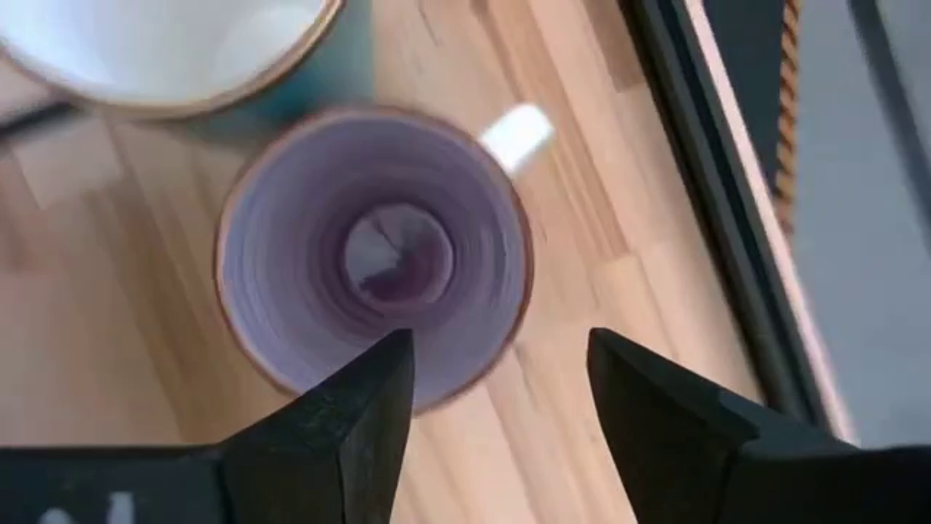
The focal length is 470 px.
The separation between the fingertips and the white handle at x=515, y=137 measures 14.9 cm.
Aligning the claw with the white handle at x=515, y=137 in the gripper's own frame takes 1.6 cm right and 3.3 cm up.
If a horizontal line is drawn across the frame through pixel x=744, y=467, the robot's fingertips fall above it.
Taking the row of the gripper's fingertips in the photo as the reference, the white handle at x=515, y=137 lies above it.
